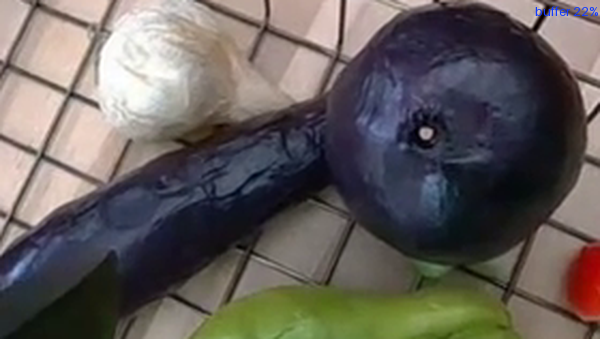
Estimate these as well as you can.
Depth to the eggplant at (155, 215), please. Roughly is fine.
About 0.21 meters.
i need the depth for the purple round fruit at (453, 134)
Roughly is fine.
About 0.17 meters.
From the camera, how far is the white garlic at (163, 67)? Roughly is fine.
About 0.21 meters.
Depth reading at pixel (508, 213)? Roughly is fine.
About 0.17 meters.
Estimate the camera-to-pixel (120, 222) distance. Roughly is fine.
About 0.21 meters.
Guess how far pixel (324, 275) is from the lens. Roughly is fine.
About 0.24 meters.
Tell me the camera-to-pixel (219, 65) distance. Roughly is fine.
About 0.22 meters.
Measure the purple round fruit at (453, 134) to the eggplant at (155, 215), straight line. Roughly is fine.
About 0.09 meters.
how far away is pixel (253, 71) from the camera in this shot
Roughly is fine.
About 0.24 meters.
